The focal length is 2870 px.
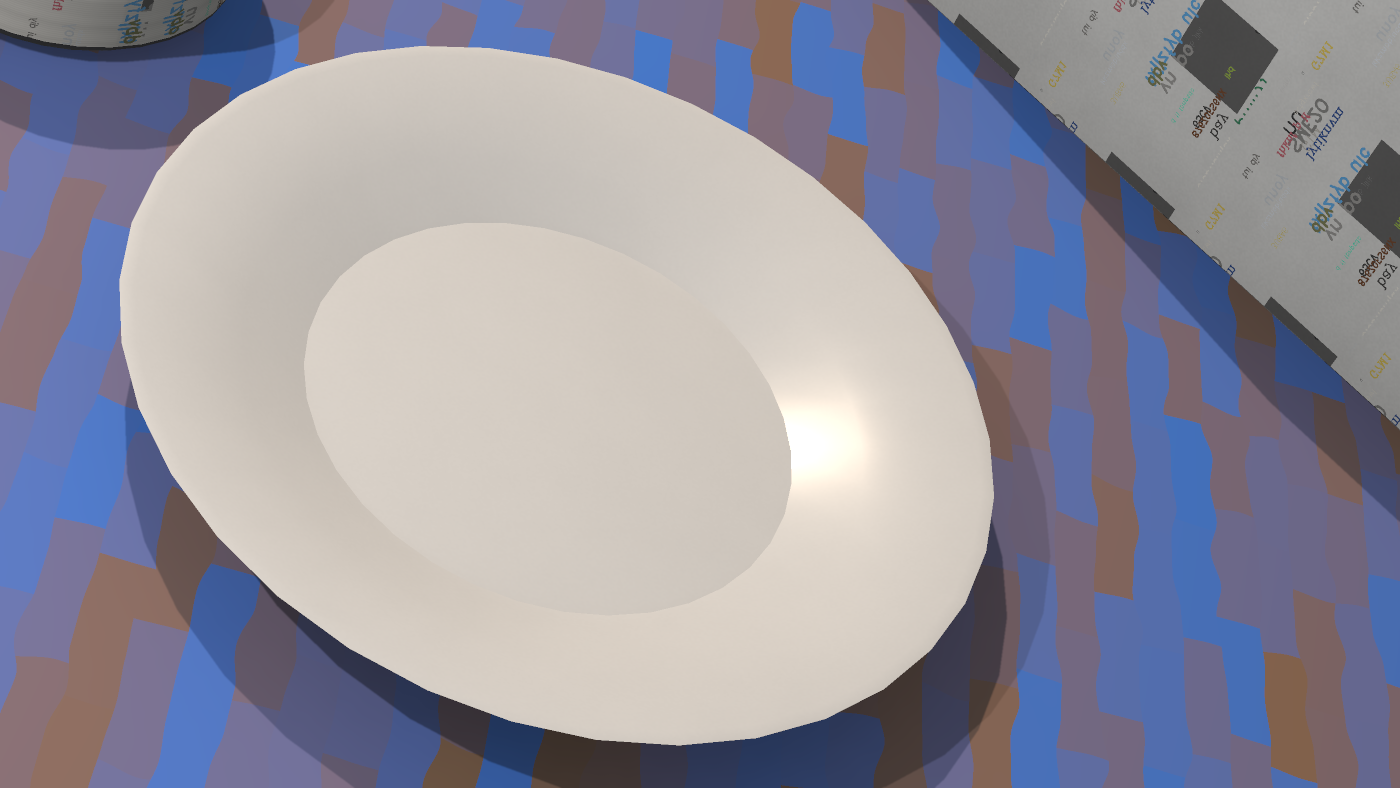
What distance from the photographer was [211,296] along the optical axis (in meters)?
0.59

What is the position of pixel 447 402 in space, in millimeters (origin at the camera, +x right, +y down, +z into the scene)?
(-54, 2, 610)

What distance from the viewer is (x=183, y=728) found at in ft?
1.76

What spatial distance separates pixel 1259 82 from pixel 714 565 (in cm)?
20.4

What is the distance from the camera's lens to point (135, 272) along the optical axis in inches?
22.95

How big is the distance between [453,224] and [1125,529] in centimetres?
16.9

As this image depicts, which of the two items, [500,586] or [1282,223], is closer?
[500,586]

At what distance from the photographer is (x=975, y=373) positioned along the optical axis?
0.68 meters

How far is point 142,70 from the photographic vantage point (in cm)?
65.0

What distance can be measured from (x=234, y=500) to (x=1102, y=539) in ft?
0.68

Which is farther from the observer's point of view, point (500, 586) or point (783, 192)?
point (783, 192)

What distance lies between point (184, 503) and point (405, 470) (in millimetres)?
47

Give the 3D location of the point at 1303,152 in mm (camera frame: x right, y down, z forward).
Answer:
(148, -59, 707)

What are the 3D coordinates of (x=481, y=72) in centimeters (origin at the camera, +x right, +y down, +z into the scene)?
(-5.0, -7.4, 66.2)

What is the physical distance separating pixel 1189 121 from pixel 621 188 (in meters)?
0.16

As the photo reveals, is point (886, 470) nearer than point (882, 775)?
No

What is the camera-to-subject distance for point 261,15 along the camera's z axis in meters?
0.68

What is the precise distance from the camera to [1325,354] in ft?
2.38

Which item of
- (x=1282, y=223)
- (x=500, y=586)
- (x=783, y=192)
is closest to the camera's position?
(x=500, y=586)

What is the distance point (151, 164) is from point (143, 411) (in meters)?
0.09

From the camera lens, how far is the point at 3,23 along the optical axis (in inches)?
25.01

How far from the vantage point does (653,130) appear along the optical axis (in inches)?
26.45

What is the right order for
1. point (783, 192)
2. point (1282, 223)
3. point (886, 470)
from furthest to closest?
point (1282, 223) → point (783, 192) → point (886, 470)
